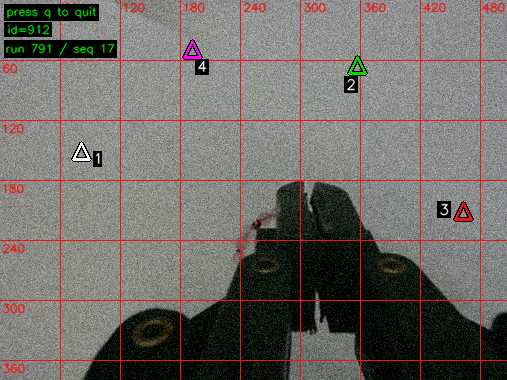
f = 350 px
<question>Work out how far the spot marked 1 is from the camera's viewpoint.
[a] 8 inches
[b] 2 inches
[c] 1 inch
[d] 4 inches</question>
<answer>a</answer>
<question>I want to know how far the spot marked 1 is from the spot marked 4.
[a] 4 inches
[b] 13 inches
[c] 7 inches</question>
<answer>a</answer>
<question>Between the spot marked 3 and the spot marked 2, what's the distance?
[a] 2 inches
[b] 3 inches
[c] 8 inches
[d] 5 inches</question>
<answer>d</answer>
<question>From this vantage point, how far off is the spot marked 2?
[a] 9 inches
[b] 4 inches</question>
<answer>a</answer>
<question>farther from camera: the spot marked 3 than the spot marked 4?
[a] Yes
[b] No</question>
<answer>b</answer>
